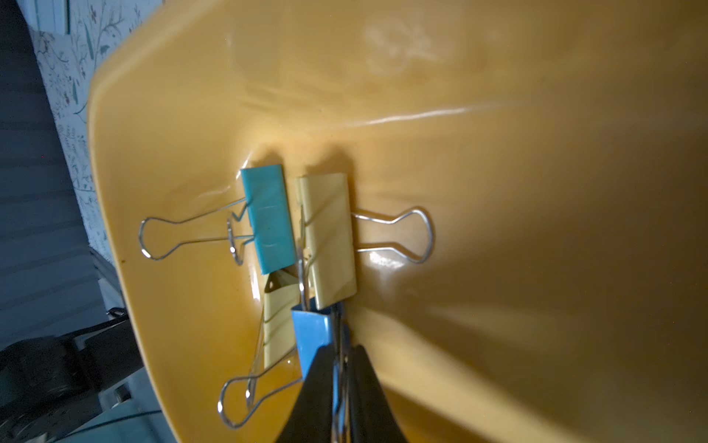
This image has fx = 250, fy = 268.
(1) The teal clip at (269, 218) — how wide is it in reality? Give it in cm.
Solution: 1.9
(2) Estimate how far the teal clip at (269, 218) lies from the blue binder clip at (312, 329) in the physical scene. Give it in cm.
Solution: 5.2
